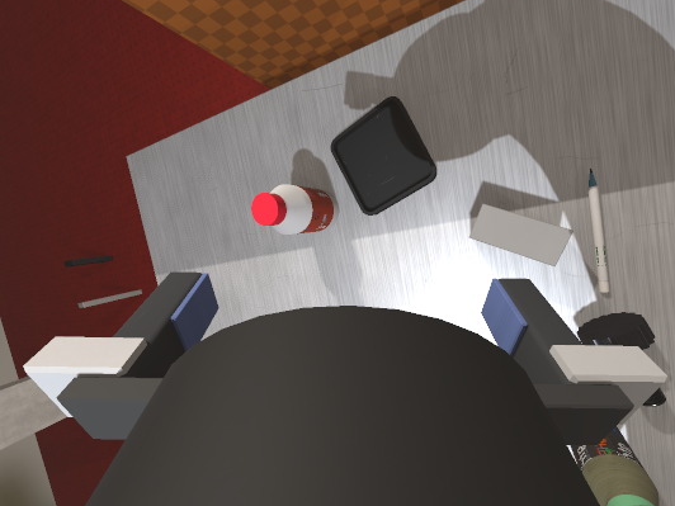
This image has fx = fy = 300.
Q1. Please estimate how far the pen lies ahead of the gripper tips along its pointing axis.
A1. 5.7 inches

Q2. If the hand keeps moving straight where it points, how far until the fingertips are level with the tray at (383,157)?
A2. 9.8 inches

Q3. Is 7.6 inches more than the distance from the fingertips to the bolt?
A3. no

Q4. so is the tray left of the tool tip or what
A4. no

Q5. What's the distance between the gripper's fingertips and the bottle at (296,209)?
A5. 7.6 inches

